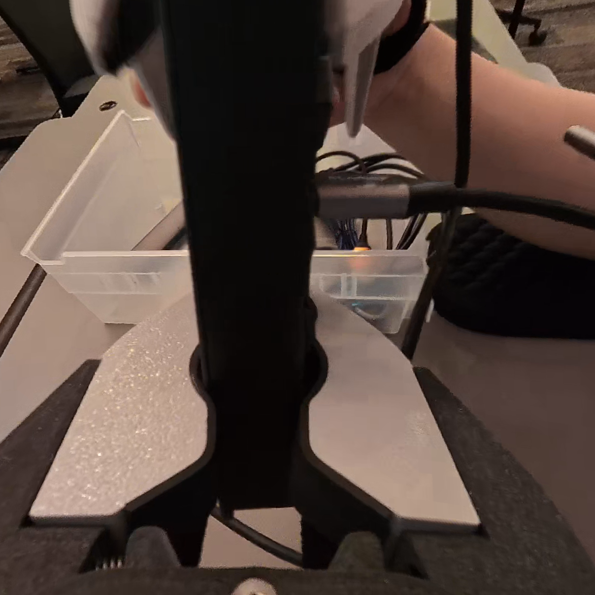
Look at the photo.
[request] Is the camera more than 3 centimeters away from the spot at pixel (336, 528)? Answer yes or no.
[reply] Yes
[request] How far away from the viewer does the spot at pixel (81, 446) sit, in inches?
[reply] About 2.7 inches
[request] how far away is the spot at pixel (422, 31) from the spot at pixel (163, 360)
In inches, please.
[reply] About 8.7 inches
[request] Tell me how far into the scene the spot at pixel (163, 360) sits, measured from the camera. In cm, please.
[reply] About 9.0 centimeters
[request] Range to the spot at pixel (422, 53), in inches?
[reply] About 9.0 inches
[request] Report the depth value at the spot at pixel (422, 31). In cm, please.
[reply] About 22.5 centimeters
